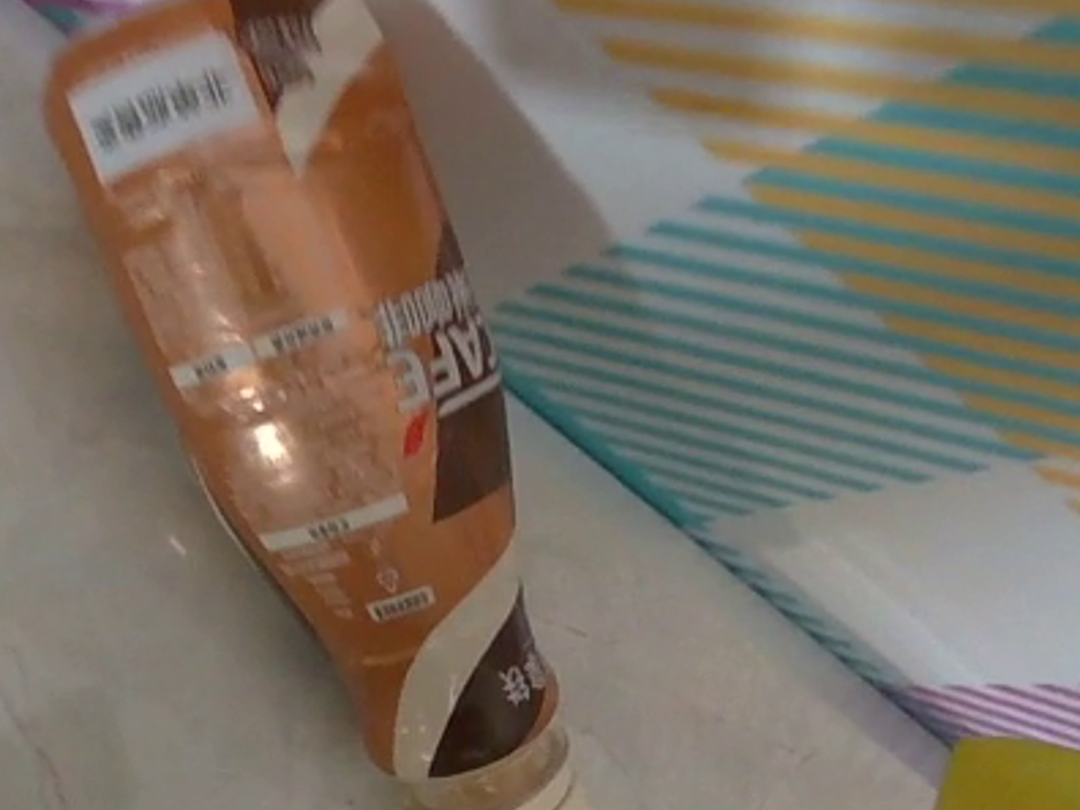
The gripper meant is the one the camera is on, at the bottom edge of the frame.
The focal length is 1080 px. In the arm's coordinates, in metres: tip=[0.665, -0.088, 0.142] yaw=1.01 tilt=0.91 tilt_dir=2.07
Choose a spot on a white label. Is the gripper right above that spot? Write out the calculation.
White label: pixel (181, 96)
Where the gripper would land: (47, 764)
Gap right in the picture: about -0.007 m (measured in the arm's xy plane; from this camera angle, the point appears right of the landing spot)
Gap up in the picture: about 0.094 m
Picture right, in the arm's axes = (cos(yaw), sin(yaw)) = (cos(1.01), sin(1.01)) = (0.532, 0.847)
Picture up, in the arm's axes = (-sin(yaw), cos(yaw)) = (-0.847, 0.532)
Move = gap right * picture right + gap up * picture up = -0.007 * (0.532, 0.847) + 0.094 * (-0.847, 0.532) = (-0.083, 0.044) m
Target = tip + move = (0.665, -0.088) + (-0.083, 0.044) = (0.582, -0.044) m
Length of the move = sqrt((-0.083)^2 + 0.044^2) = 0.094 m
Lined up (within 0.02 m)? 0.094 >= 0.02, so no
